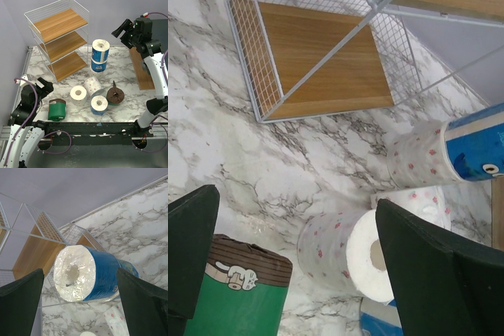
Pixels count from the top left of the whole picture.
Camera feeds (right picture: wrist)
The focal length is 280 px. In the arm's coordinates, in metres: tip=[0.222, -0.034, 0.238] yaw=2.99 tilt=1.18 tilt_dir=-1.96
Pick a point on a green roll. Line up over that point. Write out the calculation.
Green roll: pixel (244, 294)
Where the gripper would land: (207, 223)
Error right in the image: about 0.017 m
Error up in the image: about -0.066 m
Image right, in the arm's axes = (cos(yaw), sin(yaw)) = (cos(2.99), sin(2.99)) = (-0.989, 0.151)
Image up, in the arm's axes = (-sin(yaw), cos(yaw)) = (-0.151, -0.989)
Move = error right * image right + error up * image up = 0.017 * (-0.989, 0.151) + (-0.066) * (-0.151, -0.989) = (-0.007, 0.068) m
Goal = tip + move = (0.222, -0.034) + (-0.007, 0.068) = (0.215, 0.034) m
Distance to move = sqrt((-0.007)^2 + 0.068^2) = 0.068 m
Already lined up (within 0.02 m)? 0.068 >= 0.02, so no
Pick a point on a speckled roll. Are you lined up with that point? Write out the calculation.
Speckled roll: pixel (349, 252)
Where the gripper would land: (207, 223)
Error right in the image: about 0.132 m
Error up in the image: about -0.032 m
Image right, in the arm's axes = (cos(yaw), sin(yaw)) = (cos(2.99), sin(2.99)) = (-0.989, 0.151)
Image up, in the arm's axes = (-sin(yaw), cos(yaw)) = (-0.151, -0.989)
Move = error right * image right + error up * image up = 0.132 * (-0.989, 0.151) + (-0.032) * (-0.151, -0.989) = (-0.126, 0.052) m
Goal = tip + move = (0.222, -0.034) + (-0.126, 0.052) = (0.096, 0.018) m
Distance to move = sqrt((-0.126)^2 + 0.052^2) = 0.136 m
Lined up (within 0.02 m)? 0.136 >= 0.02, so no
